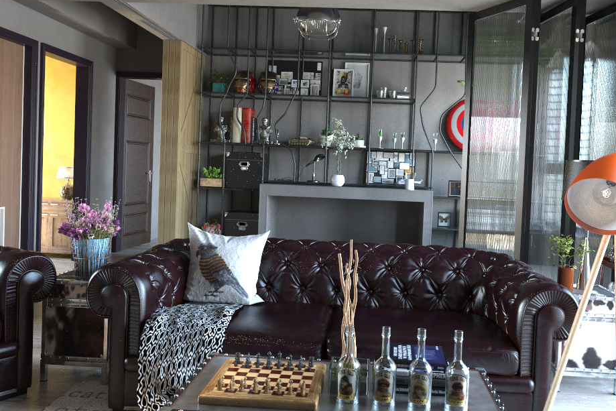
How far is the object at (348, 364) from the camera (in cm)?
220.8
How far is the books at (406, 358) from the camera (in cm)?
244.9
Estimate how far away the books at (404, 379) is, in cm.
245.1
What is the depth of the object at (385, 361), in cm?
220.1
